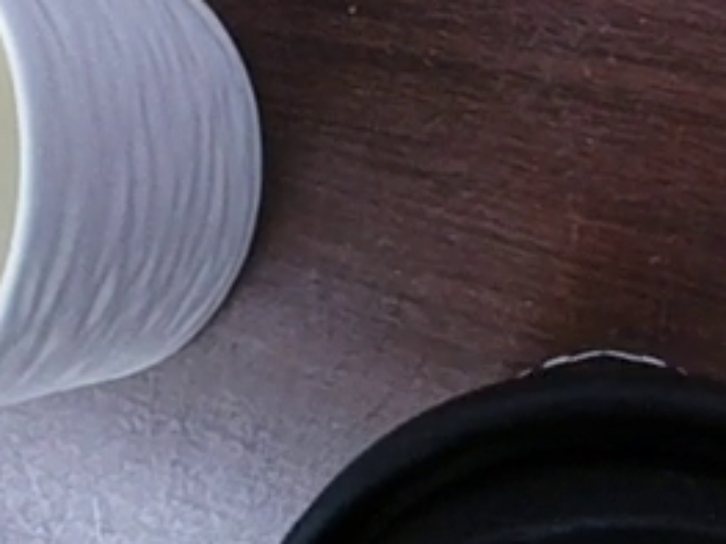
What's the range from the camera to pixel (x=674, y=164) in metres? No need to be exact.
Answer: 0.19
Estimate the distance from the camera to pixel (x=716, y=299). Report lengths in metres. No need to be exact.
Answer: 0.19
How much distance separates the camera from pixel (x=404, y=263) in metres? No need to be exact.
Answer: 0.21
